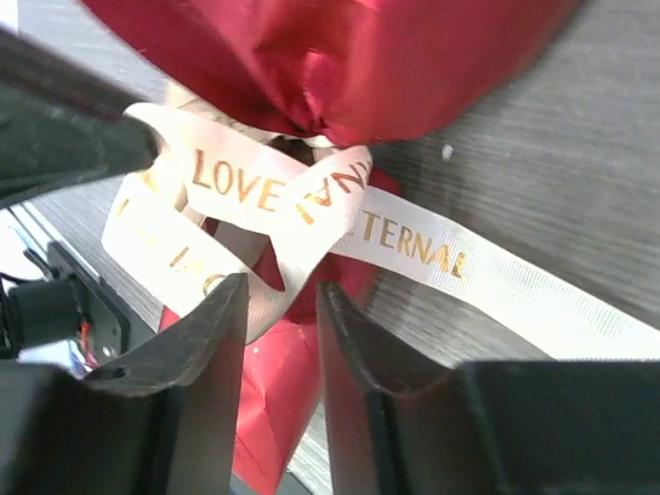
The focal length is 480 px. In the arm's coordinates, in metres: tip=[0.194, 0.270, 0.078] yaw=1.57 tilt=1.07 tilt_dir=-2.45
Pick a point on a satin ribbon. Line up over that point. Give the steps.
Satin ribbon: at (419, 239)
Going straight down, the gripper lands at: (279, 289)
Offset right in the picture ~ 0.018 m
Offset up in the picture ~ 0.013 m
Picture right, in the arm's axes = (cos(yaw), sin(yaw)) = (cos(1.57), sin(1.57)) = (0.001, 1.000)
Picture up, in the arm's axes = (-sin(yaw), cos(yaw)) = (-1.000, 0.001)
Move = offset right * picture right + offset up * picture up = 0.018 * (0.001, 1.000) + 0.013 * (-1.000, 0.001) = (-0.013, 0.018) m
Target = tip + move = (0.194, 0.270) + (-0.013, 0.018) = (0.181, 0.288) m
Distance to move = sqrt((-0.013)**2 + 0.018**2) = 0.022 m
Already lined up (within 0.02 m)? 0.022 >= 0.02, so no
